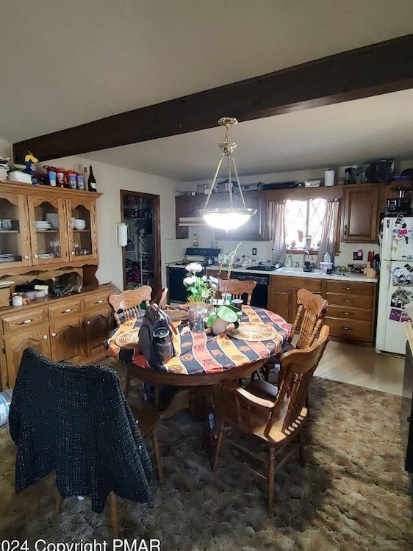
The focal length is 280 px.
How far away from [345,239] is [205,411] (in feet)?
9.54

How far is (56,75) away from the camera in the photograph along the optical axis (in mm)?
1760

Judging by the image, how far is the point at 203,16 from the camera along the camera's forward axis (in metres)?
1.23

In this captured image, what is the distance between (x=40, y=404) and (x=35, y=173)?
247 cm

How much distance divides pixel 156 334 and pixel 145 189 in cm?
329

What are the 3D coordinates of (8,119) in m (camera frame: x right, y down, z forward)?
(-1.69, -1.33, 2.35)

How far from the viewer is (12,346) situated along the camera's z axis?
247 cm

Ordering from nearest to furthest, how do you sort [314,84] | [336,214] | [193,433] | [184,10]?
[184,10]
[314,84]
[193,433]
[336,214]

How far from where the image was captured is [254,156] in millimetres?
3254

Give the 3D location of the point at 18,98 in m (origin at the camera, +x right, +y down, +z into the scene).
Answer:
(-1.40, -1.32, 2.04)

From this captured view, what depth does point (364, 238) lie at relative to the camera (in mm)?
3648

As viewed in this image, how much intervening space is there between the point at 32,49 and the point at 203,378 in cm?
209

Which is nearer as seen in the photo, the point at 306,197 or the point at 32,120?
the point at 32,120

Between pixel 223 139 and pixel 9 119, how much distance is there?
1.87 m

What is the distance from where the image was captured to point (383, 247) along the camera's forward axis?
10.4 feet

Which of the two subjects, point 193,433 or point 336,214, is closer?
point 193,433

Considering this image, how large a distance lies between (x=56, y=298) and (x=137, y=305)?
0.82 meters

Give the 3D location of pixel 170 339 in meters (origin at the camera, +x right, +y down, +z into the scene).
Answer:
(-0.21, 0.37, 1.67)

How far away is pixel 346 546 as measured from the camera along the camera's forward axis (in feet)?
4.54

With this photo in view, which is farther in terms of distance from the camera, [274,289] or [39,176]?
[274,289]

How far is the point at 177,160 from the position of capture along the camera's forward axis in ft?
11.5

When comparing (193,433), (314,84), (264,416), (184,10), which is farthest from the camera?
(193,433)

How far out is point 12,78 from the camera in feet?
5.96
